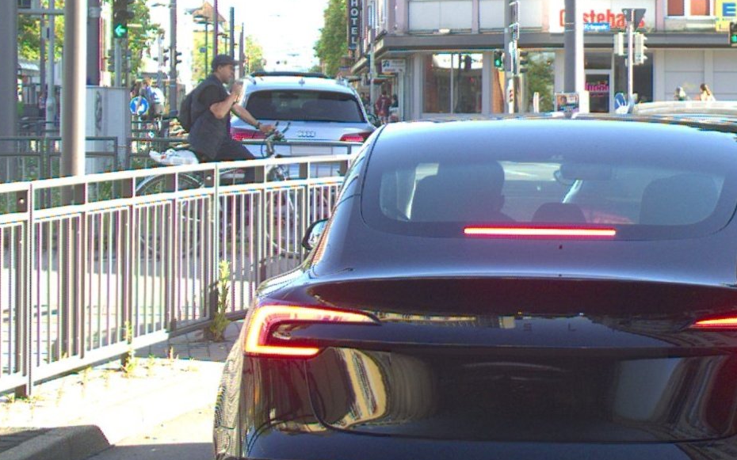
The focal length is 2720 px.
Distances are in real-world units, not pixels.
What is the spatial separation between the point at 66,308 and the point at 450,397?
5.35 meters

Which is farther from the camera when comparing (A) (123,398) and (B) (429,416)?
(A) (123,398)

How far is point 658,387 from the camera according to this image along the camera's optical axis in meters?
6.82

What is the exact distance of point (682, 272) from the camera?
7.01 meters

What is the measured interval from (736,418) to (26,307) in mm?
5257

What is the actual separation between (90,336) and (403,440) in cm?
566

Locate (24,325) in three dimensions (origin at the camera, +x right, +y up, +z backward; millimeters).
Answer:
(-1451, -399, -11506)

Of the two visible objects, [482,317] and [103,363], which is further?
[103,363]

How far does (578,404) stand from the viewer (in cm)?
689

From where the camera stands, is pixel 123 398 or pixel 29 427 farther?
pixel 123 398

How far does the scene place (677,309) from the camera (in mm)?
6777

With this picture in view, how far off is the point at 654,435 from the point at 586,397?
0.21 m

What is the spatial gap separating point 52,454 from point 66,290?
1.67m

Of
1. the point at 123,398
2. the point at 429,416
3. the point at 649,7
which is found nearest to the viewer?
the point at 429,416

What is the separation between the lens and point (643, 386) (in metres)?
6.84

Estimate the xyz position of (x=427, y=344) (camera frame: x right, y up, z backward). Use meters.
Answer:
(0.15, -0.29, -6.90)

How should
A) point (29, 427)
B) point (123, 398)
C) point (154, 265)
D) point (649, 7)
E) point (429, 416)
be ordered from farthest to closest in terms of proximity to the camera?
1. point (649, 7)
2. point (154, 265)
3. point (123, 398)
4. point (29, 427)
5. point (429, 416)

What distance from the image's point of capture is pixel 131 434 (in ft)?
37.3

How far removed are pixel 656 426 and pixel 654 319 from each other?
0.27 meters

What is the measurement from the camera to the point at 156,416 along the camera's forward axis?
38.4ft

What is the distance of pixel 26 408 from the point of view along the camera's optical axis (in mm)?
11670

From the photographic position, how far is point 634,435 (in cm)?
681

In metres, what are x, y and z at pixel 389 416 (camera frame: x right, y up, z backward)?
(0.05, -0.48, -7.00)
